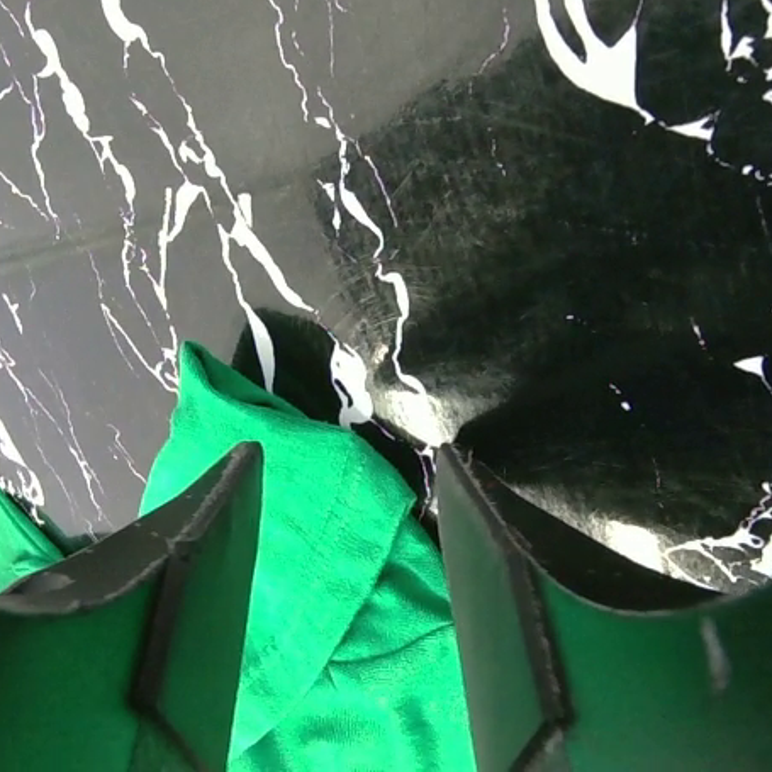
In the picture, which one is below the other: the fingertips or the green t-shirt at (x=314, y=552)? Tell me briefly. In the picture, the green t-shirt at (x=314, y=552) is below the fingertips.
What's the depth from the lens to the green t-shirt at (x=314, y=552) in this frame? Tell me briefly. Around 17.4 centimetres.
